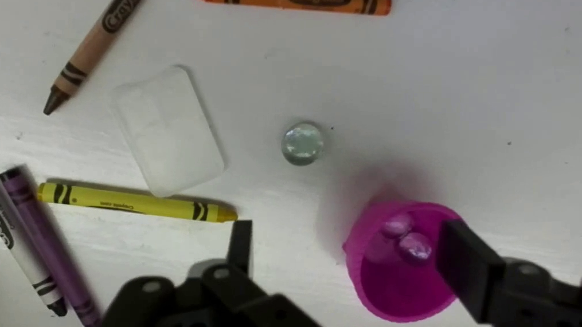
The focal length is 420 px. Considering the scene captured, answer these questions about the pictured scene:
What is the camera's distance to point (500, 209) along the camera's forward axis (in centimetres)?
24.3

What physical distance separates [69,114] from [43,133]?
0.015 m

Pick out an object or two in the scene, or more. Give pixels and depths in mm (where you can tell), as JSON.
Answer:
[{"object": "glass bead", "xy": [303, 142]}, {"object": "small cup", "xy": [390, 280], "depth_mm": 222}]

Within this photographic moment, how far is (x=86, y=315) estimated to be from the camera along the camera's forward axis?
0.198m

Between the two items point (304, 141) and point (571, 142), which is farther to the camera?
point (571, 142)

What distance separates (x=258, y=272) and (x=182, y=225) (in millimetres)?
48

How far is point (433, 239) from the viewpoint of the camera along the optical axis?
22.6cm

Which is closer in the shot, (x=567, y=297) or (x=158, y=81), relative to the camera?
(x=567, y=297)

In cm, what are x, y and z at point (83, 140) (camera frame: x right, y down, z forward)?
(-9.4, -1.0, 18.6)

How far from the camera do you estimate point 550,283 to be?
0.116 m

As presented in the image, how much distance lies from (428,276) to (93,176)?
0.569 feet

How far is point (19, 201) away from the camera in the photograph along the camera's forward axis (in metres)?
0.179

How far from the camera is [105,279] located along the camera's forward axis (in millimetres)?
202

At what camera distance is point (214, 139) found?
0.654 feet

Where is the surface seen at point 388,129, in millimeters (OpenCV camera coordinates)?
(49, -17, 217)

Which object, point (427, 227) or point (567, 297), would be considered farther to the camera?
point (427, 227)

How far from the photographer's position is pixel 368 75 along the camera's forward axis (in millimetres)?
209
